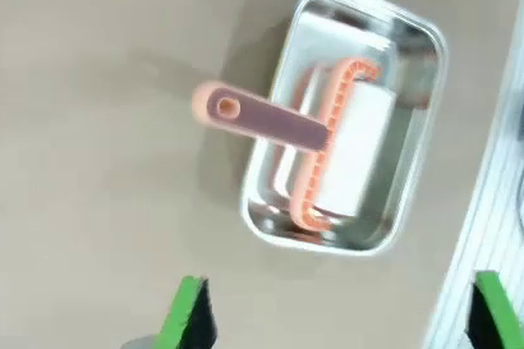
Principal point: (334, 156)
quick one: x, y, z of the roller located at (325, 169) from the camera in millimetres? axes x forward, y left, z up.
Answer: (343, 6, -9)
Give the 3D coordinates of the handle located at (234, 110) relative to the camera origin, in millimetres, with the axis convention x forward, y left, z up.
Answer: (260, 56, 26)
